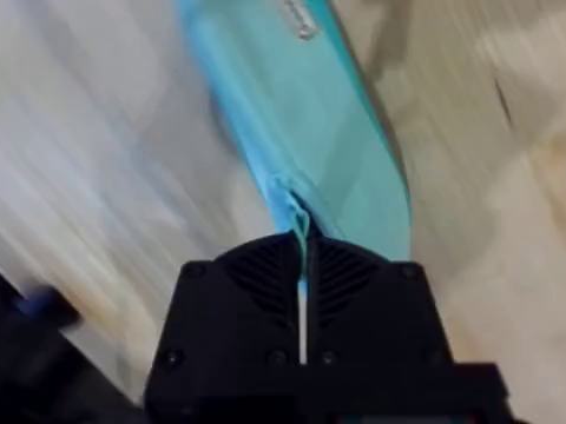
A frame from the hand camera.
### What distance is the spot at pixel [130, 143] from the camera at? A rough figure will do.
33 cm

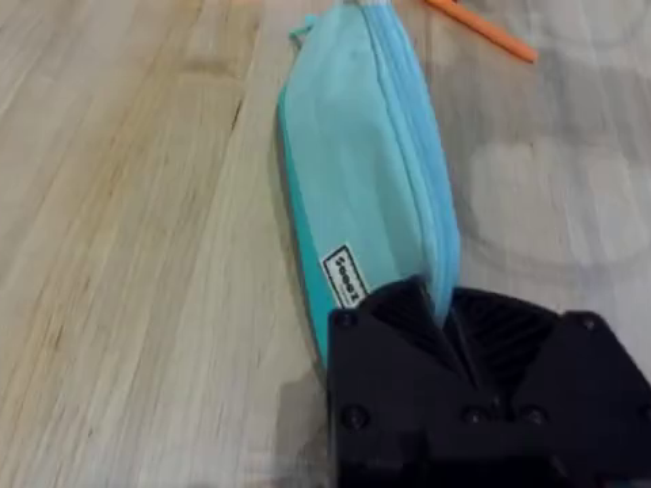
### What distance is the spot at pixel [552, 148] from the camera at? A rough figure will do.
36 cm

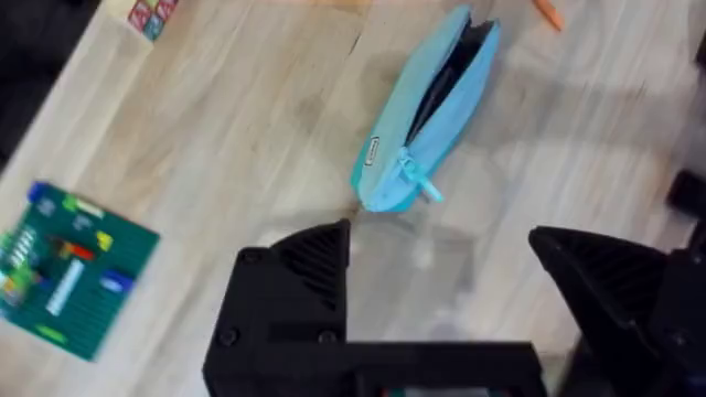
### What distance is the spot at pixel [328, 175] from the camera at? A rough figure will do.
48 cm

